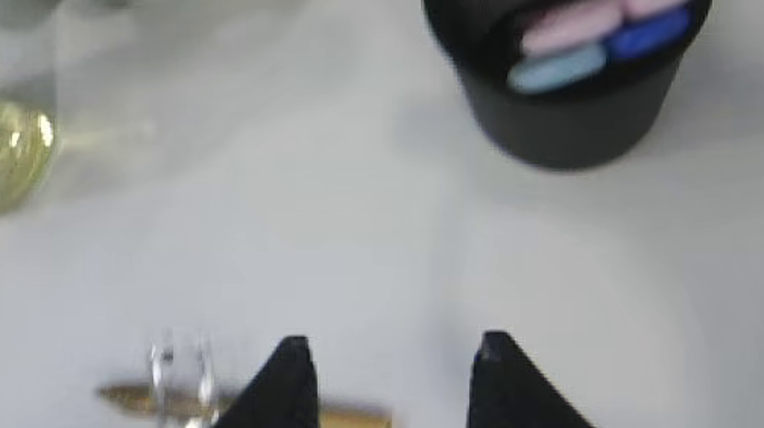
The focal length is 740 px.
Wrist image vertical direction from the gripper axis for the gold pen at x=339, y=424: Down.
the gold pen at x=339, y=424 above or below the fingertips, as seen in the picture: Below.
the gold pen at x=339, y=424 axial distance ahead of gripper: 0.13 metres.
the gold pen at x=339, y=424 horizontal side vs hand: Left.
